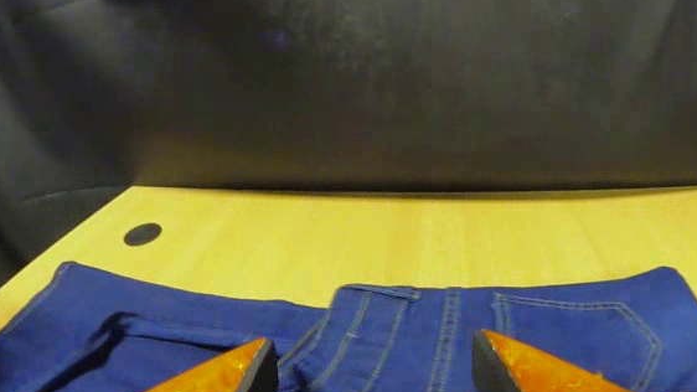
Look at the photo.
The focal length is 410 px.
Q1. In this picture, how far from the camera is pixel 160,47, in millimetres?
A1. Pixel 160,47 sits about 448 millimetres away.

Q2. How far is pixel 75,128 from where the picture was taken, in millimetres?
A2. I'd estimate 546 millimetres.

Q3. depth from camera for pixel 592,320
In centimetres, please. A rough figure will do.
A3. 25 centimetres from the camera.

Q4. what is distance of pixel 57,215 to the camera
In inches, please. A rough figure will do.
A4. Its depth is about 25 inches.

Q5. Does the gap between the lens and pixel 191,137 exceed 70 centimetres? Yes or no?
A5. No.

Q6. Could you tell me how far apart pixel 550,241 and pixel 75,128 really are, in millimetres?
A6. Approximately 730 millimetres.

